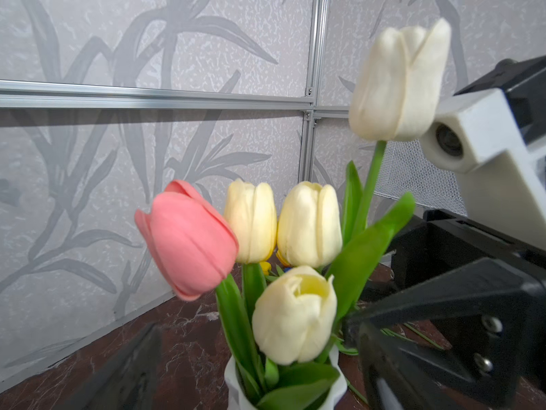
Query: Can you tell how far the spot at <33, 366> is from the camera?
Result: 0.358m
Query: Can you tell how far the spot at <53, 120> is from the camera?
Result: 0.319m
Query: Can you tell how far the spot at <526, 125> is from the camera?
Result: 0.108m
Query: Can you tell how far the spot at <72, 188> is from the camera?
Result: 0.356m
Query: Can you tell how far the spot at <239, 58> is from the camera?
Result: 0.525m
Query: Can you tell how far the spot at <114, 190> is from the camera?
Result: 0.402m
